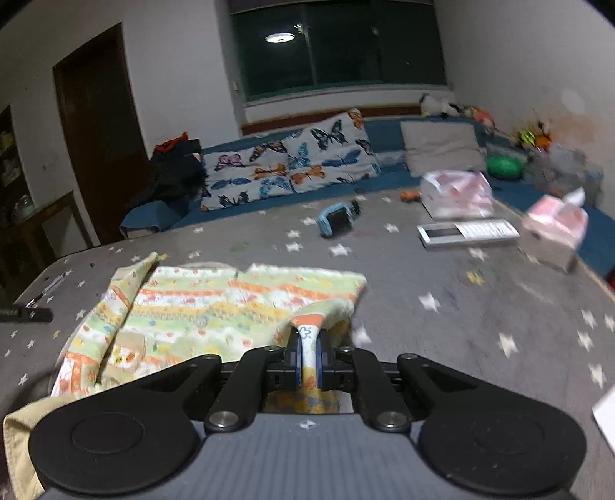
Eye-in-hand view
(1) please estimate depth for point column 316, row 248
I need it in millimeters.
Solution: Maybe 415 mm.
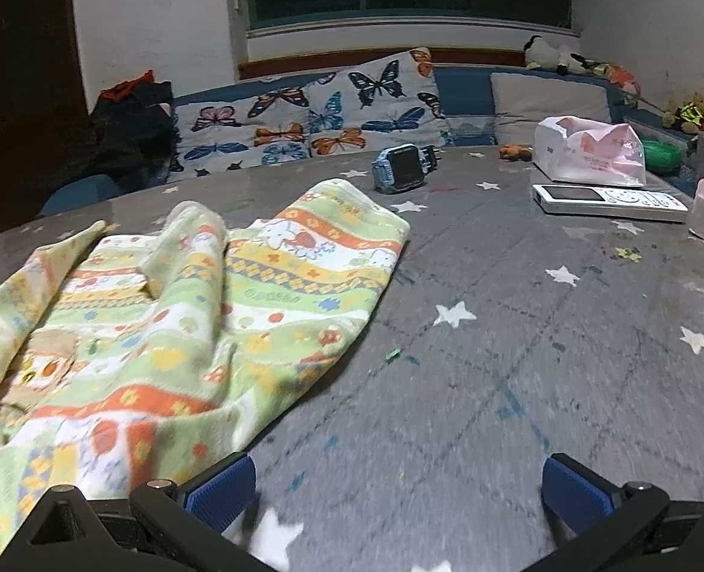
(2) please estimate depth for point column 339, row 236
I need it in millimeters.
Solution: Maybe 301 mm.
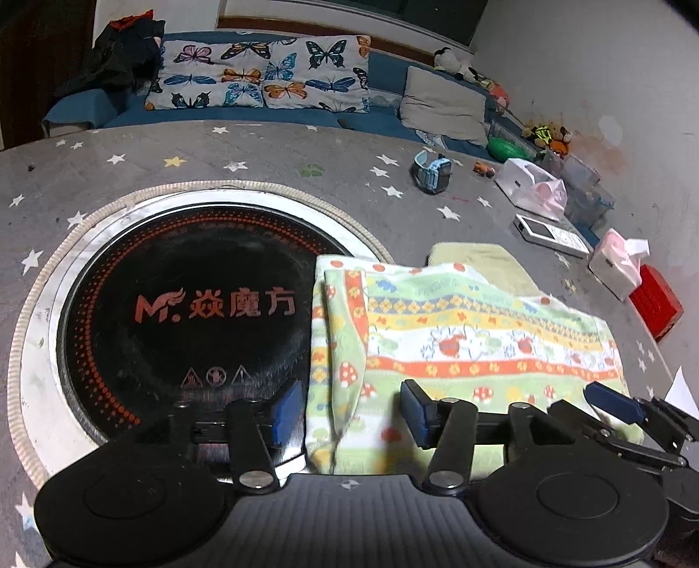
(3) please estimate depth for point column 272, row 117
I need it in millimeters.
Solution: Maybe 1241 mm.
